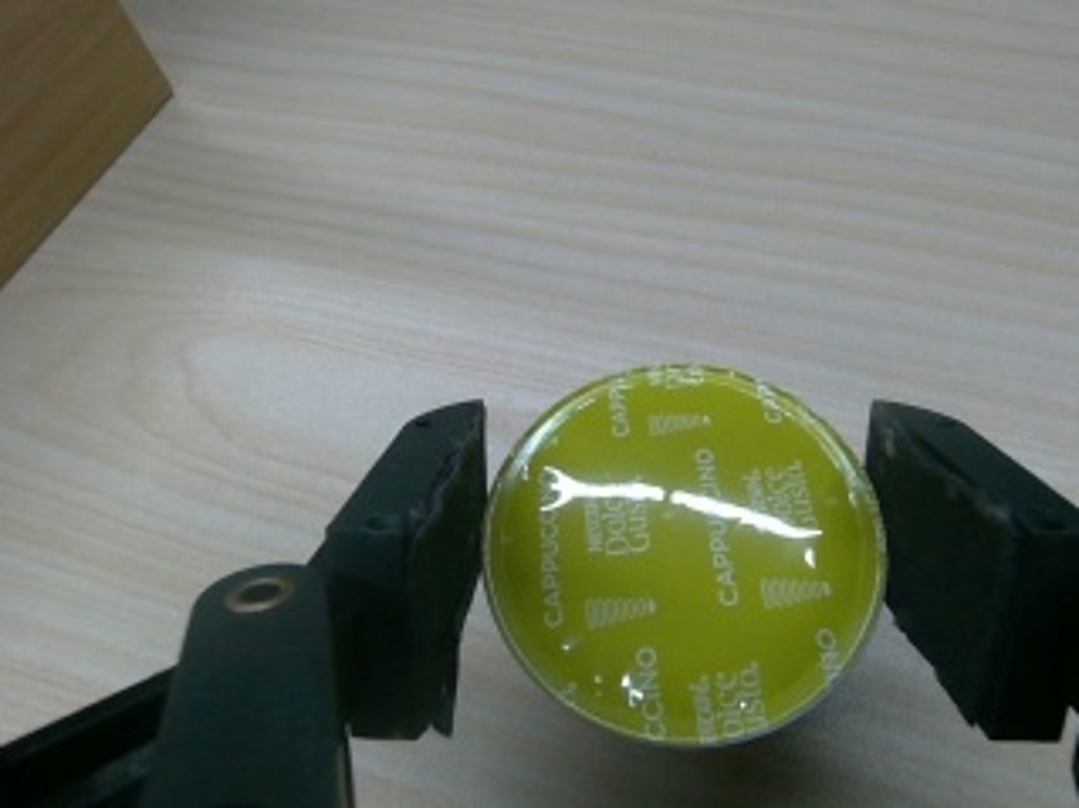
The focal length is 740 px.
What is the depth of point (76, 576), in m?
0.140
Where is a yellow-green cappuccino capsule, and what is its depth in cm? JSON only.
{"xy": [684, 545], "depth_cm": 8.1}
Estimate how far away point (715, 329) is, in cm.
16.6
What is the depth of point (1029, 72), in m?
0.212
